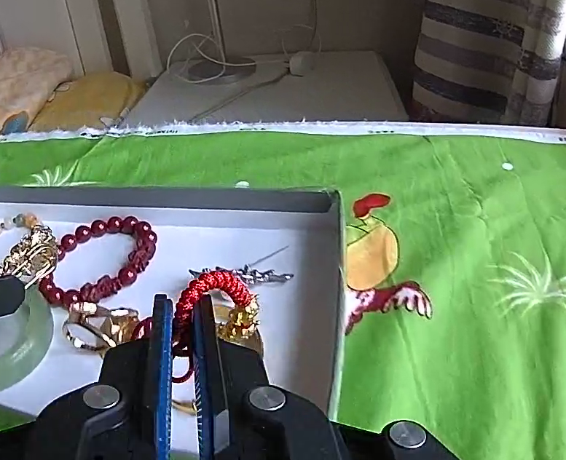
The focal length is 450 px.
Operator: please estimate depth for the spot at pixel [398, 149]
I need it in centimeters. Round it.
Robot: 36 centimeters
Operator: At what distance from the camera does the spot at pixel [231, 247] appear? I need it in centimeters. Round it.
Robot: 28 centimeters
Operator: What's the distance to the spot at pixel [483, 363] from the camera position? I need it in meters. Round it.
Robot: 0.21 meters
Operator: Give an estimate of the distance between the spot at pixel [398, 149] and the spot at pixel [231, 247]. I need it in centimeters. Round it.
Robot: 17 centimeters
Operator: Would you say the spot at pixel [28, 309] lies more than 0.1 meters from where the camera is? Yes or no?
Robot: yes
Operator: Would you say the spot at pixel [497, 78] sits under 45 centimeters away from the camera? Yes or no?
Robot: no
